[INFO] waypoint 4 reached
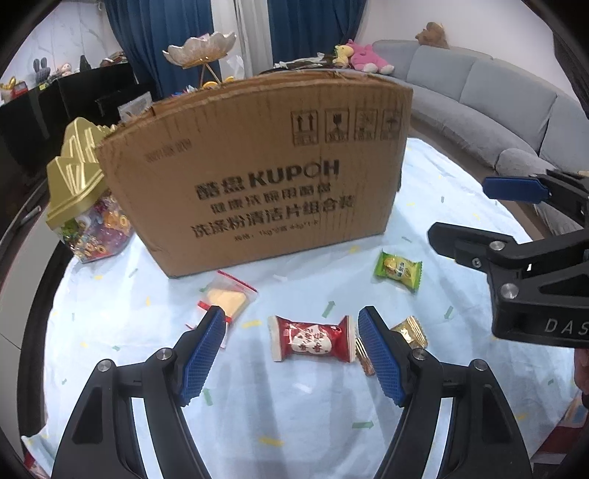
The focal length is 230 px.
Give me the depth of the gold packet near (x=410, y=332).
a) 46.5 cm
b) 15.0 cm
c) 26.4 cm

b

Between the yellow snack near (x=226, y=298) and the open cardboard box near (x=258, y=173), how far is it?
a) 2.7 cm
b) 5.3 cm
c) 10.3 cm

c

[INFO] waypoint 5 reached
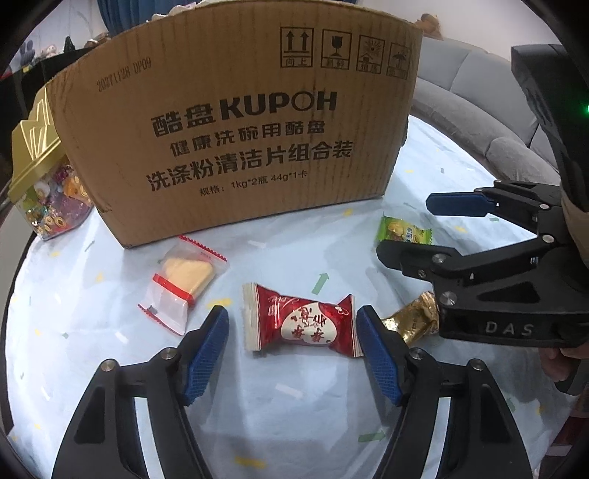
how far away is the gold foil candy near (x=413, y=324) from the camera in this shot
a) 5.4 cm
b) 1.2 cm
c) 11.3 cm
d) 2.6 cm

c

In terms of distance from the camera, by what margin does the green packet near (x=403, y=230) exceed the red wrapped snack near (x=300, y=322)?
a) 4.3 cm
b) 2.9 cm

a

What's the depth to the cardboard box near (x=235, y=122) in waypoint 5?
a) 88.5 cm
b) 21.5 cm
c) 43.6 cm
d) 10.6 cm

d

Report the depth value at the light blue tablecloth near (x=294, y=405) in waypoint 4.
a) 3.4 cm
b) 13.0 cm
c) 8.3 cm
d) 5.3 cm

b

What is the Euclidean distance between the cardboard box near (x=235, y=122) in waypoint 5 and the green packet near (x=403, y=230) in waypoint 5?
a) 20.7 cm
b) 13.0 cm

b

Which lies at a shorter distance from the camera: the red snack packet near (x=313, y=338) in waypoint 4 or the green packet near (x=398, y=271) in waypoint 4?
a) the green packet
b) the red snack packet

b

